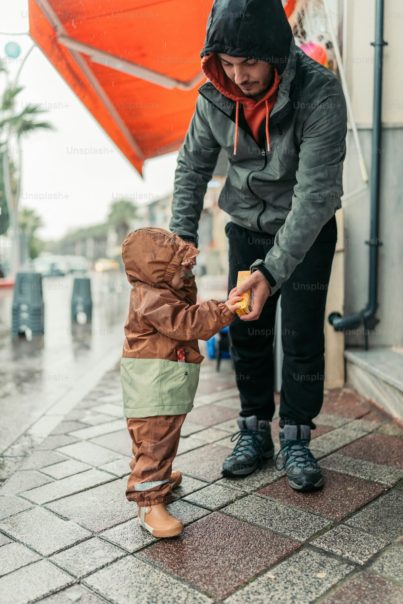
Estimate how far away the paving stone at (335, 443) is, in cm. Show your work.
Endpoints: (314, 457), (366, 431)
Actual size ~ 33.0 cm
Size in pixels = sqrt((366 - 314)**2 + (457 - 431)**2) = 58 px
Focal length ~ 510 px
Distance from the camera = focal length * actual size / size in pixels = 510 * 33.0 / 58 = 290.2 cm
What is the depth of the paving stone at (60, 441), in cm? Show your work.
Endpoints: (38, 449), (74, 437)
Actual size ~ 22.6 cm
Size in pixels = sqrt((74 - 38)**2 + (449 - 437)**2) = 38 px
Distance from the camera = focal length * actual size / size in pixels = 510 * 22.6 / 38 = 303.3 cm
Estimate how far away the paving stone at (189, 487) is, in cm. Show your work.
Endpoints: (166, 502), (206, 482)
Actual size ~ 20.2 cm
Size in pixels = sqrt((206 - 166)**2 + (502 - 482)**2) = 45 px
Distance from the camera = focal length * actual size / size in pixels = 510 * 20.2 / 45 = 228.9 cm
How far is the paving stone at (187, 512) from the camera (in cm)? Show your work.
Endpoints: (167, 504), (201, 517)
Actual size ~ 14.7 cm
Size in pixels = sqrt((201 - 167)**2 + (517 - 504)**2) = 36 px
Distance from the camera = focal length * actual size / size in pixels = 510 * 14.7 / 36 = 208.2 cm
